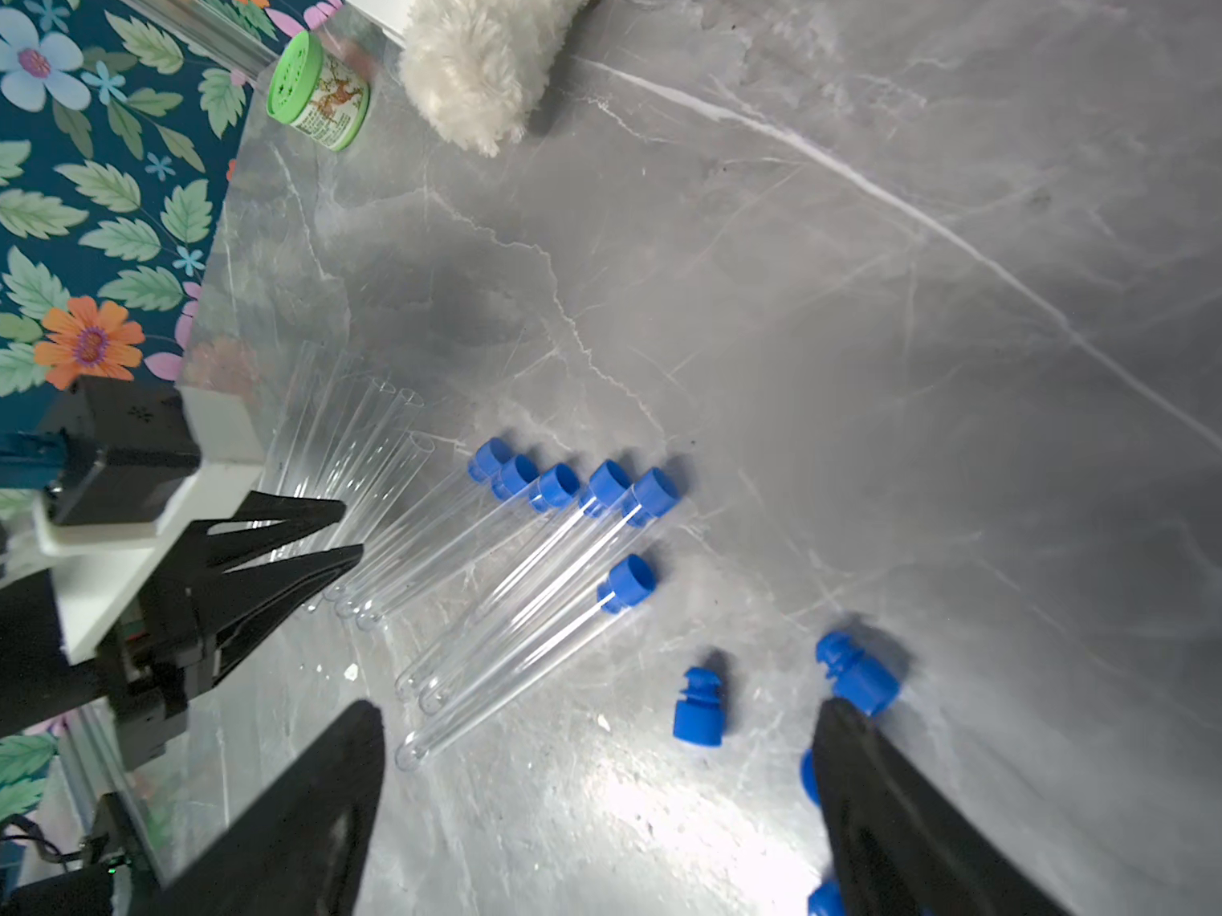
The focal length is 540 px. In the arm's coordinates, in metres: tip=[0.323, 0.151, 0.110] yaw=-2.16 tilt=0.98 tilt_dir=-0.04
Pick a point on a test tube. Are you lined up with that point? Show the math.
Test tube: pixel (597, 603)
Spot straight below the gripper: (781, 684)
Error right in the image ≈ -0.070 m
Error up in the image ≈ 0.023 m
Image right, in the arm's axes = (cos(yaw), sin(yaw)) = (cos(-2.16), sin(-2.16)) = (-0.556, -0.831)
Image up, in the arm's axes = (-sin(yaw), cos(yaw)) = (0.831, -0.556)
Move = error right · image right + error up · image up = -0.070 · (-0.556, -0.831) + 0.023 · (0.831, -0.556) = (0.058, 0.045) m
Target = tip + move = (0.323, 0.151) + (0.058, 0.045) = (0.381, 0.196) m
Distance to move = √(0.058² + 0.045²) = 0.073 m
Lined up (within 0.02 m)? 0.073 ≥ 0.02, so no
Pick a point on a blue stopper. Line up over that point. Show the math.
Blue stopper: pixel (699, 710)
Spot straight below the gripper: (781, 684)
Error right in the image ≈ -0.022 m
Error up in the image ≈ -0.008 m
Image right, in the arm's axes = (cos(yaw), sin(yaw)) = (cos(-2.16), sin(-2.16)) = (-0.556, -0.831)
Image up, in the arm's axes = (-sin(yaw), cos(yaw)) = (0.831, -0.556)
Move = error right · image right + error up · image up = -0.022 · (-0.556, -0.831) + (-0.008) · (0.831, -0.556) = (0.006, 0.023) m
Target = tip + move = (0.323, 0.151) + (0.006, 0.023) = (0.329, 0.174) m
Distance to move = √(0.006² + 0.023²) = 0.024 m
Lined up before moving (within 0.02 m)? 0.024 ≥ 0.02, so no
